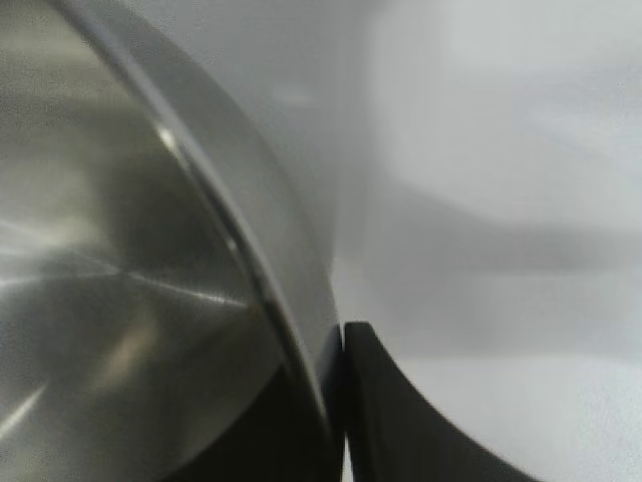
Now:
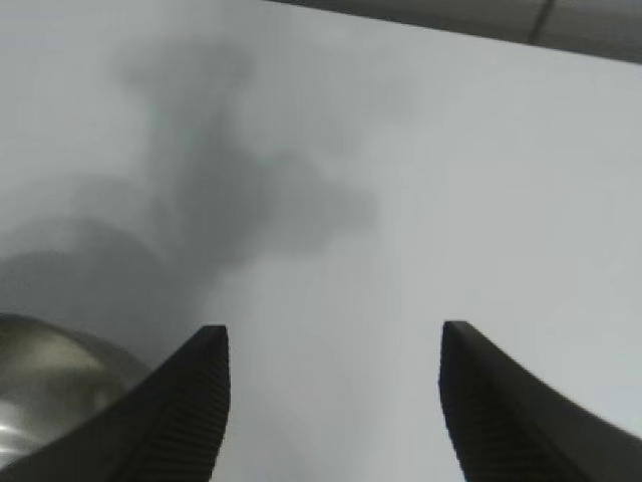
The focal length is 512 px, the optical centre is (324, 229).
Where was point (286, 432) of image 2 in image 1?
[594, 119]
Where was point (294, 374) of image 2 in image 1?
out of view
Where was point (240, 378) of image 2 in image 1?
[457, 13]
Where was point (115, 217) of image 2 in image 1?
out of view
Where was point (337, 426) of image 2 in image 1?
out of view
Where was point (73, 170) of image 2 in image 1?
out of view
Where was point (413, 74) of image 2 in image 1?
out of view
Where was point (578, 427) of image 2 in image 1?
on the gripper
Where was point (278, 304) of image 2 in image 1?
out of view
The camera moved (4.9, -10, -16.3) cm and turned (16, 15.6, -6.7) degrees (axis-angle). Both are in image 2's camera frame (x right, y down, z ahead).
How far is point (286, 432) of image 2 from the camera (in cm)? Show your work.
Match in image 1: (594, 119)
Lens distortion: small
With the camera's turn undone = (594, 119) rotated by (-16, -15.6, 6.7) degrees = (434, 289)
Disparity in x = 434 - 286 = 148 px
Pixels from centre = 434 - 324 = 110 px
Depth = (focal length · move right - pixels from centre · move ahead) / disparity = (512 · 4.9 - 110 · (-16.3)) / 148 = (2508.8 - (-1793)) / 148 = 4301.8 / 148 = 29.1 cm
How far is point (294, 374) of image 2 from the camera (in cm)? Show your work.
Match in image 1: out of view, so can't triangulate
Depth ≈ 29.7 cm
